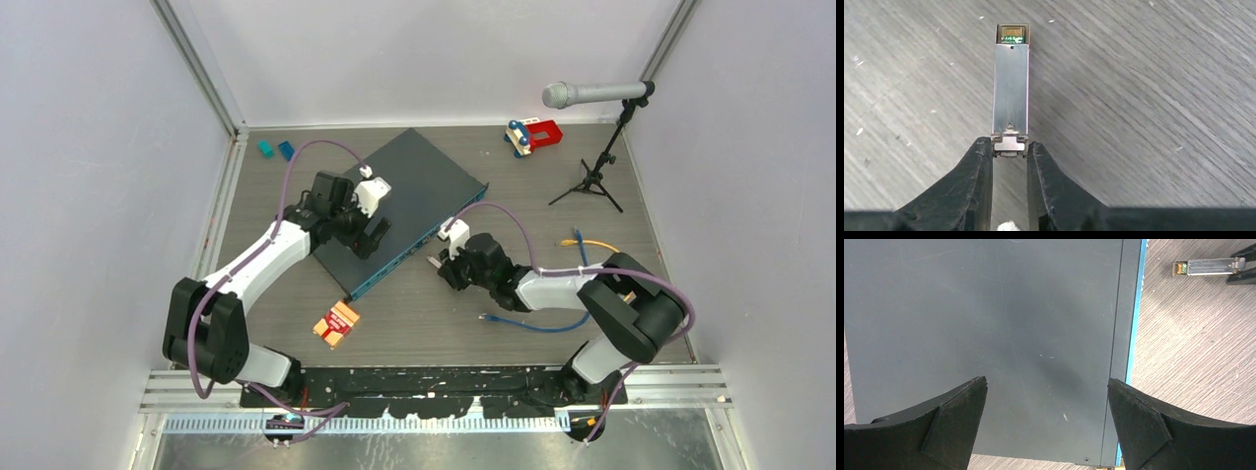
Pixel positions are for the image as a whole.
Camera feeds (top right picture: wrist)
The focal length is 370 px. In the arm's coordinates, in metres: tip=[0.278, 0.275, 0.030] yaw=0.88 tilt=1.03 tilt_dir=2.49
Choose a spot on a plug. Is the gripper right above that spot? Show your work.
Plug: at (1010, 87)
Going straight down, the gripper lands at: (1010, 149)
Error right in the image ≈ 0.002 m
Error up in the image ≈ 0.023 m
Image right, in the arm's axes = (cos(yaw), sin(yaw)) = (cos(0.88), sin(0.88)) = (0.637, 0.771)
Image up, in the arm's axes = (-sin(yaw), cos(yaw)) = (-0.771, 0.637)
Move = error right * image right + error up * image up = 0.002 * (0.637, 0.771) + 0.023 * (-0.771, 0.637) = (-0.016, 0.016) m
New position = tip + move = (0.278, 0.275) + (-0.016, 0.016) = (0.262, 0.291) m
Distance to move = sqrt((-0.016)^2 + 0.016^2) = 0.023 m
Lined up (within 0.02 m)? 0.023 >= 0.02, so no
